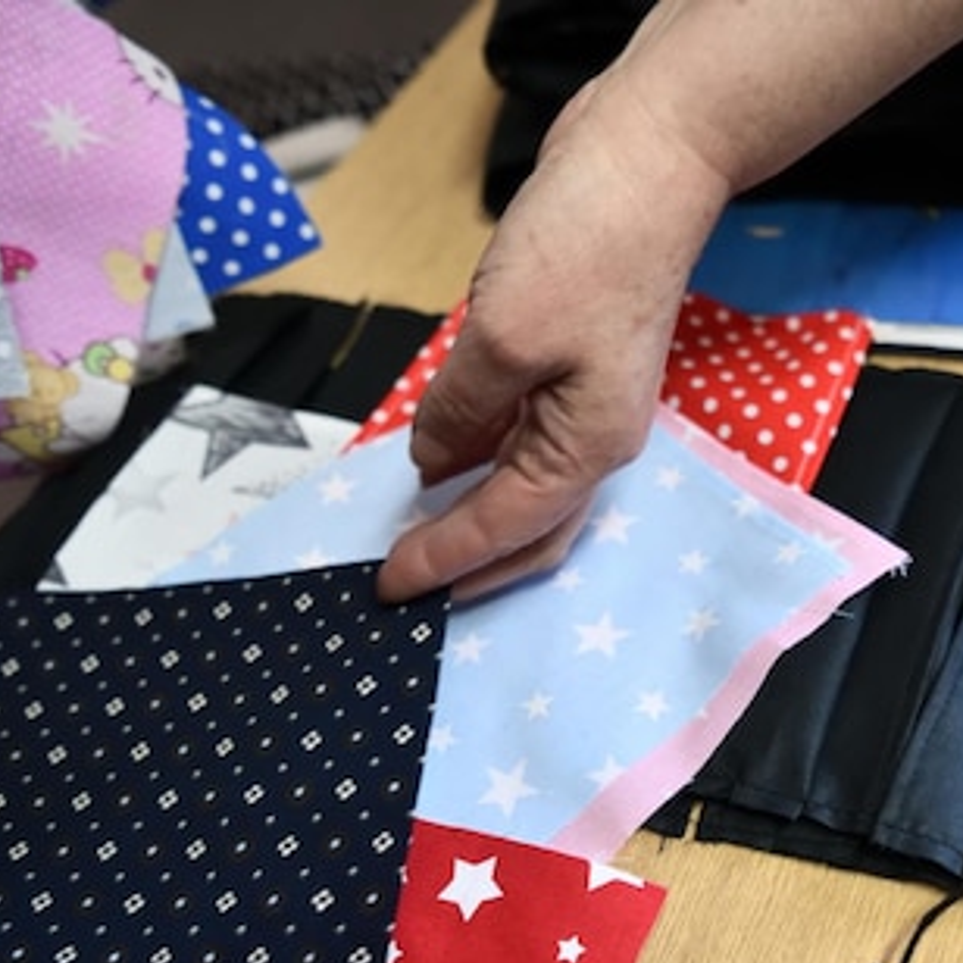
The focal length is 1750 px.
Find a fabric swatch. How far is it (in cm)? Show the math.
Position in the image: (592, 626)
Edges: (161, 576), (898, 564)
Size in the image = √((898 - 161)² + (576 - 564)²) = 737 px
Actual size ≈ 16.0 cm
Distance from the camera = focal length · actual size / size in the image = 1750 · 16.0 / 737 = 38.0 cm
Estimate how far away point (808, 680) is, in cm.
36.7
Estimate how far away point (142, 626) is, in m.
0.39
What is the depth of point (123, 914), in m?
0.35
